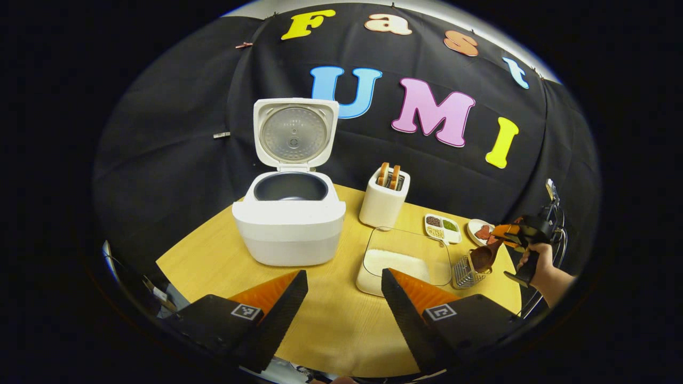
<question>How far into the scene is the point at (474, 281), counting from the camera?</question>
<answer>0.301 metres</answer>
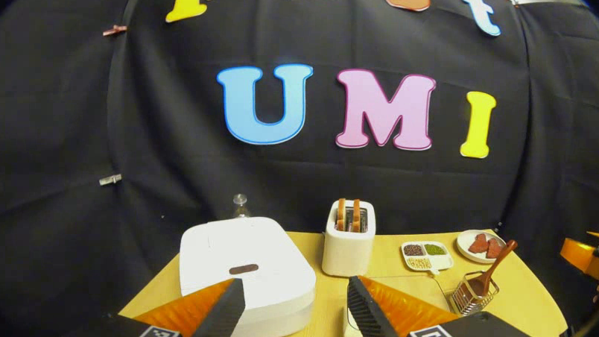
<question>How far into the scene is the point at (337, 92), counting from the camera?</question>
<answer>0.736 metres</answer>
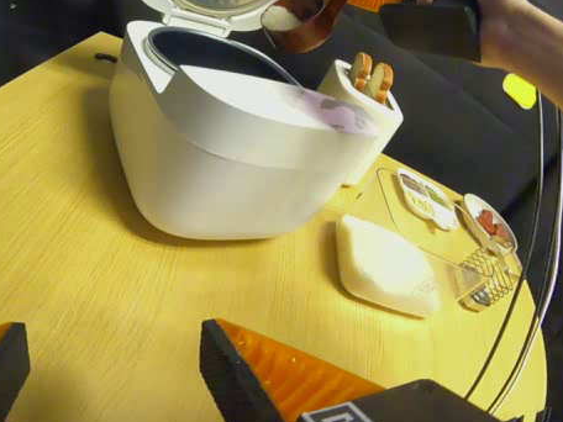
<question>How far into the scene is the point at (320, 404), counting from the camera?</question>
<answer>0.105 metres</answer>
